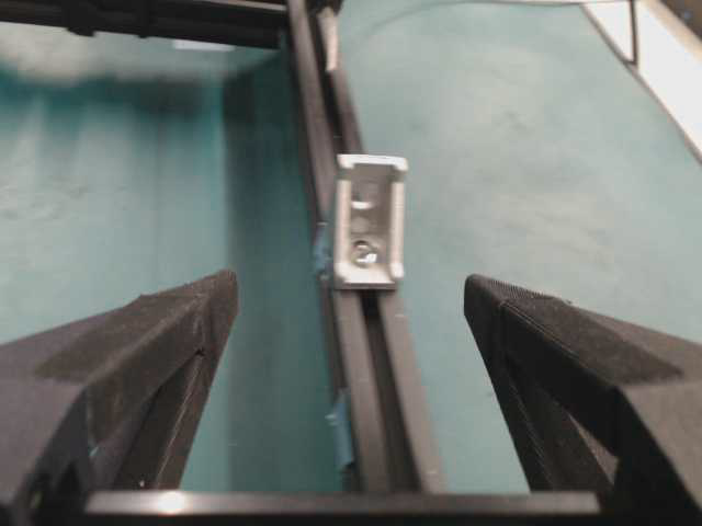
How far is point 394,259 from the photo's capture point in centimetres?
19.9

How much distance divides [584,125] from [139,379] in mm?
306

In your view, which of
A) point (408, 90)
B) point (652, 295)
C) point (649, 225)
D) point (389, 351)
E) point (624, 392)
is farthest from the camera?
point (408, 90)

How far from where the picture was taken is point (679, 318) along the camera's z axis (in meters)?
0.27

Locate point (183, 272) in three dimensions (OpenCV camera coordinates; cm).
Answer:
(-5.3, 0.5, 23.9)

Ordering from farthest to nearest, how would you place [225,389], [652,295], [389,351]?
[652,295]
[225,389]
[389,351]

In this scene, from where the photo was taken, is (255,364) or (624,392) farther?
(255,364)

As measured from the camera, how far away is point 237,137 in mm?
298

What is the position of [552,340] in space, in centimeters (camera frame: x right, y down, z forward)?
(3.6, 1.4, 11.9)

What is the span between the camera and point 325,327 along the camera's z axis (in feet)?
0.67

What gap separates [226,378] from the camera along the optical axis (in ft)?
0.69

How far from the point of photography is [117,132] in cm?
28.8

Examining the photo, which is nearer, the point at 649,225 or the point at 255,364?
the point at 255,364

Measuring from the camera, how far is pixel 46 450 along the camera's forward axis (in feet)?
0.29

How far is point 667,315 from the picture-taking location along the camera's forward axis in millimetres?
265

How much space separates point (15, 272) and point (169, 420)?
0.12 meters

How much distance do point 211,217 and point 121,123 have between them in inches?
2.65

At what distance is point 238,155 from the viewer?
29.0 centimetres

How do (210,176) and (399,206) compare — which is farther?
(210,176)

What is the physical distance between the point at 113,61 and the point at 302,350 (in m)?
0.18

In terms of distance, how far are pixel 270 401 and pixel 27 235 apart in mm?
104

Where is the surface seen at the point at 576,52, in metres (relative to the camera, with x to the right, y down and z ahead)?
(0.142, -0.123, 0.416)

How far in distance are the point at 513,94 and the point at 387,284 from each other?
0.682 ft
